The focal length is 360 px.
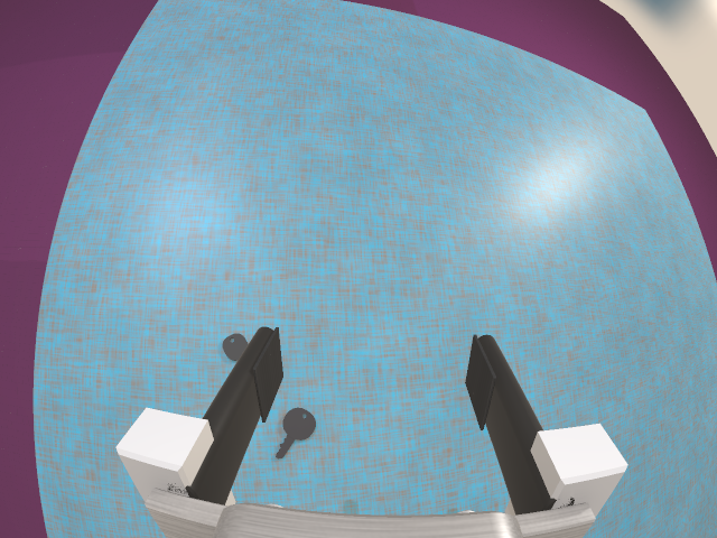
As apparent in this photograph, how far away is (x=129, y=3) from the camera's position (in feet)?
3.952

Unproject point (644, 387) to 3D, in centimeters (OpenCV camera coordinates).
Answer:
(40.7, 17.2, 38.8)

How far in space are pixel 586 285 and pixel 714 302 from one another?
48.3 cm

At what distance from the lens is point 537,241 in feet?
1.375

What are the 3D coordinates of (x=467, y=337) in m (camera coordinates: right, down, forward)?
(0.109, 0.070, 0.350)

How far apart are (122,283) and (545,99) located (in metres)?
0.693

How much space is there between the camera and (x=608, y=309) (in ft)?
1.362

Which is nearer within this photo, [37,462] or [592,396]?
[37,462]

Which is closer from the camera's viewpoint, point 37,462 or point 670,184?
point 37,462

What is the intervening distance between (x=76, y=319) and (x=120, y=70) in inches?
12.96

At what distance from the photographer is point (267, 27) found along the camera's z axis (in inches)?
17.55

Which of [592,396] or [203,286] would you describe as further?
[592,396]

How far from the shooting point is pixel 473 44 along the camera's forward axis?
55.7cm

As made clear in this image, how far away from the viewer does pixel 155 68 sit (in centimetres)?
37.6

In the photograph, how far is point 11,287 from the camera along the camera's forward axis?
2.401 ft

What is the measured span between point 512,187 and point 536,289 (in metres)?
0.141

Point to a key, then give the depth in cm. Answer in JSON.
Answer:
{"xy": [296, 428], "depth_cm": 28.1}

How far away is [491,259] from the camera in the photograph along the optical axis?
391mm
